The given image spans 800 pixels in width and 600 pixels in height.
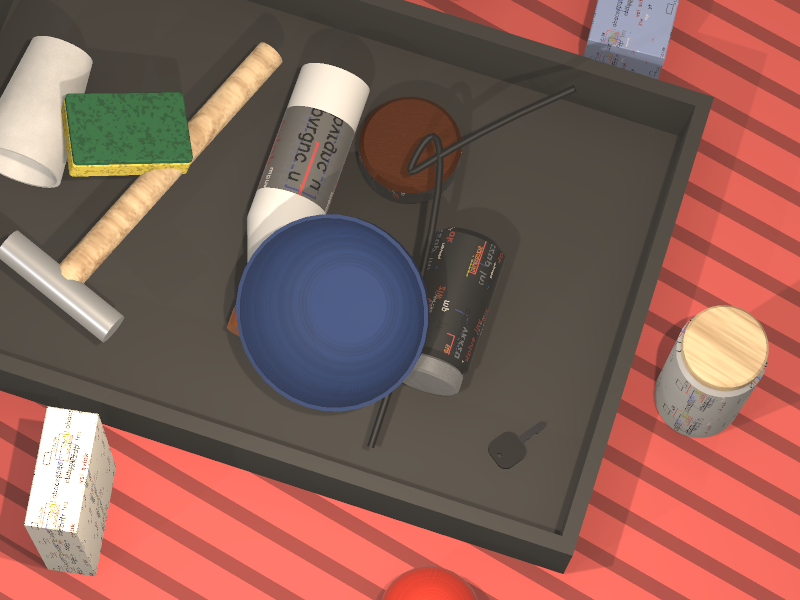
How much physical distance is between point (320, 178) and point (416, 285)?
0.14 m

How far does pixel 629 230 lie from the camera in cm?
206.5

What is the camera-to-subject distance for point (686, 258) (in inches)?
81.19

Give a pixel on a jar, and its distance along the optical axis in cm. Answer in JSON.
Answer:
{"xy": [456, 307], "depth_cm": 197.4}

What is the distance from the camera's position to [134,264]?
204.2 cm

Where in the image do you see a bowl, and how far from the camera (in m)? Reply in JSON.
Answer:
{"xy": [332, 312], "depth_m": 1.985}

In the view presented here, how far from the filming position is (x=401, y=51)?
210.5 cm

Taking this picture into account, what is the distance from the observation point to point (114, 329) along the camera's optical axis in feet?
6.49

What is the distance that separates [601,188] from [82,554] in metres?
0.54

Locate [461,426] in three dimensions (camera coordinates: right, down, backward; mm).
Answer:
(50, 102, -2010)

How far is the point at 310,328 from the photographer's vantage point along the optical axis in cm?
199.0

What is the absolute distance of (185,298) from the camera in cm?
203.4

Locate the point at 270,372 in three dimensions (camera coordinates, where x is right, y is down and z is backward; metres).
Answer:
(-0.102, 0.057, -1.959)

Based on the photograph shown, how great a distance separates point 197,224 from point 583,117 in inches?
13.28

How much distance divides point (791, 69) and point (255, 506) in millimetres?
591

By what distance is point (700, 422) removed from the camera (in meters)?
1.97
